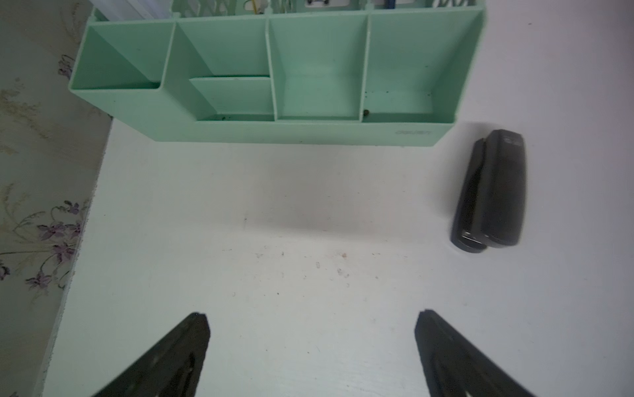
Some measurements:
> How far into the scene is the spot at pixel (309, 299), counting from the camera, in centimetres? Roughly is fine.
22 cm, roughly.
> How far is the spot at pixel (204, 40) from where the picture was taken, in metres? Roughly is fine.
Somewhere near 0.20 m.
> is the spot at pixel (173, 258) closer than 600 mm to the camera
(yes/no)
Yes.
